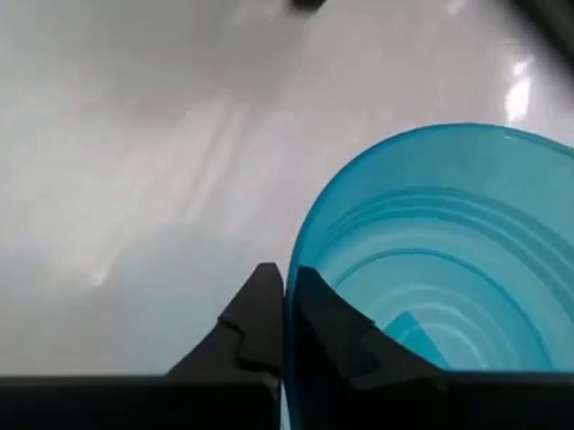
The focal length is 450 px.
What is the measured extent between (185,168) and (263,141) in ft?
0.152

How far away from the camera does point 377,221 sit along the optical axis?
0.144 meters

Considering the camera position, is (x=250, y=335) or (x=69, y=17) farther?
(x=69, y=17)

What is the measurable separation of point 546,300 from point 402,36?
0.679 ft

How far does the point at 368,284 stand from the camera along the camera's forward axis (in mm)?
144

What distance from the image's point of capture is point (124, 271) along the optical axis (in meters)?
0.168

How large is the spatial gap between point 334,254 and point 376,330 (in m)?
0.064

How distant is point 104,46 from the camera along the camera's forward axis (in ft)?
0.585

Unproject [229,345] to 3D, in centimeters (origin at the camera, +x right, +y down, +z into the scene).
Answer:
(-0.8, 1.9, 6.6)

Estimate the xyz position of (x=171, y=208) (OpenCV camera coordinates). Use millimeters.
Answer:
(-48, -3, 184)

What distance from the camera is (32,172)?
5.97 inches

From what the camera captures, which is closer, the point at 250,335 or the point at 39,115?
the point at 250,335

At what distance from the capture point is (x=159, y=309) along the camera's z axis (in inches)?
6.81

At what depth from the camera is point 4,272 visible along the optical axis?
141 millimetres

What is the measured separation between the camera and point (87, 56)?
17.3 centimetres

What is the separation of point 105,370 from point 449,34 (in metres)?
0.315

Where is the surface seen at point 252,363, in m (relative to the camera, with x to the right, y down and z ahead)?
(-0.005, 0.020, 0.061)

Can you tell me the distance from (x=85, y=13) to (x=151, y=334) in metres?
0.132

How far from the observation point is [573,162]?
15.2cm

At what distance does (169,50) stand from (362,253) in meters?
0.127

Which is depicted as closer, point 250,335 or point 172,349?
point 250,335
